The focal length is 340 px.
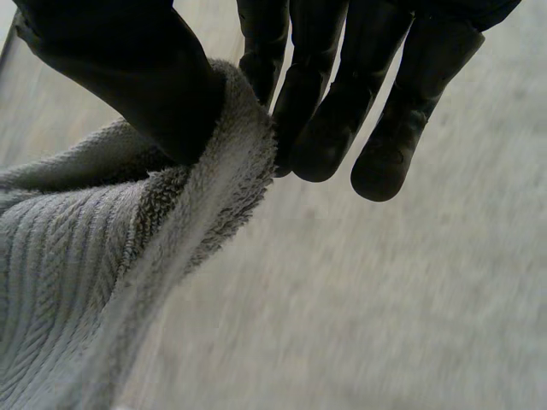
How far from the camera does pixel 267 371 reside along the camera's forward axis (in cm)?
52.6

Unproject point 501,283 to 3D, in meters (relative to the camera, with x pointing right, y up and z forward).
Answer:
(0.323, -0.113, 0.467)

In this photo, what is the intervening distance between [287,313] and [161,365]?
24.0 cm

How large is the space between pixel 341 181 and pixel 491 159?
0.220 meters

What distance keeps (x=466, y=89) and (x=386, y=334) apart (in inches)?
15.54

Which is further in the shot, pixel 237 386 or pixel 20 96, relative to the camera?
pixel 20 96

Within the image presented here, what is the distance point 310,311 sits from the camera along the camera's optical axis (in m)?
0.523

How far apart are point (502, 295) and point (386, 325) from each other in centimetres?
16.4

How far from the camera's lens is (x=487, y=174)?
0.493 metres

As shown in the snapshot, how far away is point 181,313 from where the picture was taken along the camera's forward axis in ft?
1.884

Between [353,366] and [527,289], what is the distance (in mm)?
265

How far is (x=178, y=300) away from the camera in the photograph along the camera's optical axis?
579 mm

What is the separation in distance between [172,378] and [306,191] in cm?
38.6

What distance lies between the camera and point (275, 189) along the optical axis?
22.17 inches

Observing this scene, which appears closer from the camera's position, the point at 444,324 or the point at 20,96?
the point at 444,324

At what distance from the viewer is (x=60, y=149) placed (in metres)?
0.688

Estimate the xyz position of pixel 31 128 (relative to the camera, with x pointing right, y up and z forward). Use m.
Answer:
(-0.516, 0.159, 0.719)

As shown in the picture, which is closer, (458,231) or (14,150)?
(458,231)

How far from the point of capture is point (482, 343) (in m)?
0.461

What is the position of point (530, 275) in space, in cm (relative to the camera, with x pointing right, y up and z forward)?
(35.9, -10.1, 46.0)

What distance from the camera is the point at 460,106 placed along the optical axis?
51.7 centimetres
